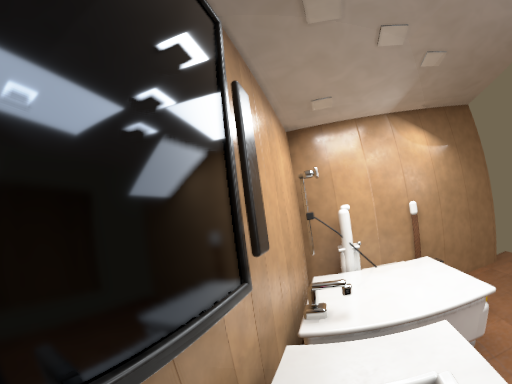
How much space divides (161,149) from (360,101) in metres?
2.876

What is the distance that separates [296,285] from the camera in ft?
7.025

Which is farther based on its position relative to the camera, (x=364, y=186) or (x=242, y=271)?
(x=364, y=186)

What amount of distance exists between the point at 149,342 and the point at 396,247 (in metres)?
3.352

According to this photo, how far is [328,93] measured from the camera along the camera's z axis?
2.329 m

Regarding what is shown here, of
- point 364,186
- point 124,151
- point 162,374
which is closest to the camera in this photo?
point 124,151

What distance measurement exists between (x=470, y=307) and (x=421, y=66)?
228.6cm

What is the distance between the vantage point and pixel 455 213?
245.4 centimetres

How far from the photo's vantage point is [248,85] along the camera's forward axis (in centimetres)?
164.5

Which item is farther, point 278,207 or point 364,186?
point 364,186

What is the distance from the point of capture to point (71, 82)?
7.43 inches

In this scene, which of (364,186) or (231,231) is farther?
(364,186)

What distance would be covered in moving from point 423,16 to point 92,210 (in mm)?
2204

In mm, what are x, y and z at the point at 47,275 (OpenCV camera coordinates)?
(-204, 82, 142)

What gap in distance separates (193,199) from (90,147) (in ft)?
0.788

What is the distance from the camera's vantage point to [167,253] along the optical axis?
0.333 meters

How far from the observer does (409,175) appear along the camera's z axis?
275.7cm

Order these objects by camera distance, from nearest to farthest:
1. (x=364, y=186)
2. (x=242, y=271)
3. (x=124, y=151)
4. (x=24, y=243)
(x=24, y=243) → (x=124, y=151) → (x=242, y=271) → (x=364, y=186)

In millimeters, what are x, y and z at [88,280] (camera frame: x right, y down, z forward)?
(-186, 98, 189)

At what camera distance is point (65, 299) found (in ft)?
0.503

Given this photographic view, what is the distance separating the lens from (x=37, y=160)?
15.0cm

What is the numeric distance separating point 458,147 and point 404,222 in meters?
1.576

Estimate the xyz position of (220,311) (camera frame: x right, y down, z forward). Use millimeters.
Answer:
(-73, 247, 418)
